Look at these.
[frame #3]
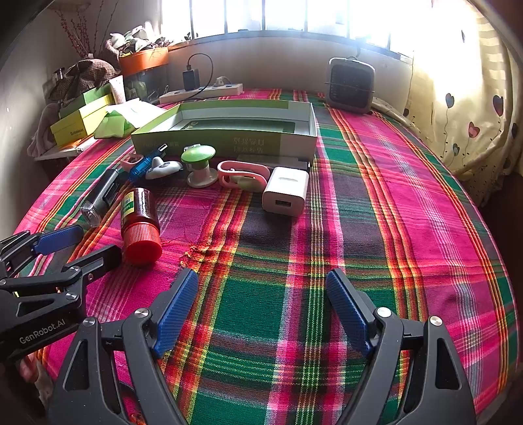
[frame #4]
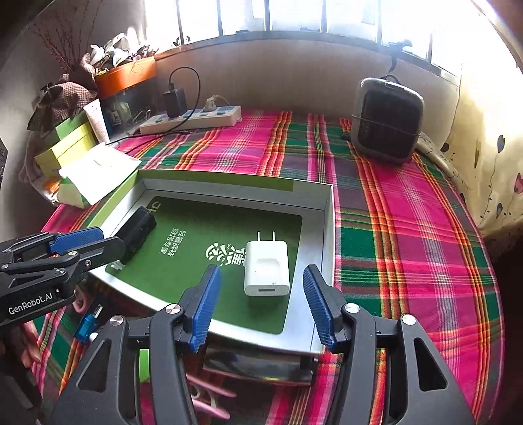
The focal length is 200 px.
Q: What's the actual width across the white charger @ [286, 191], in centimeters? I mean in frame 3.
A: around 3.2 centimeters
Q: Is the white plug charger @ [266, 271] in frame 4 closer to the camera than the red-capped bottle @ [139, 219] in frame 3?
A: no
